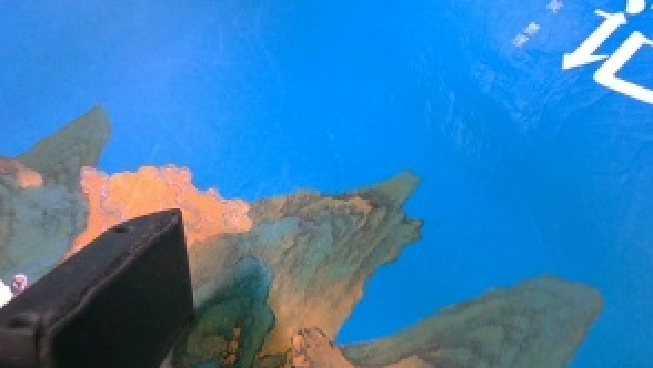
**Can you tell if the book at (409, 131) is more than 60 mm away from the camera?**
yep

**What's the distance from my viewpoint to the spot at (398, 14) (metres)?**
0.104 m

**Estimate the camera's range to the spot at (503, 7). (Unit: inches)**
3.7 in

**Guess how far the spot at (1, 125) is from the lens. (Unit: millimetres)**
146 mm

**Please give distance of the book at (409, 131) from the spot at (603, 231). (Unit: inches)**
1.5 in

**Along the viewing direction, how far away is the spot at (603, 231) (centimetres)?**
6.9 cm

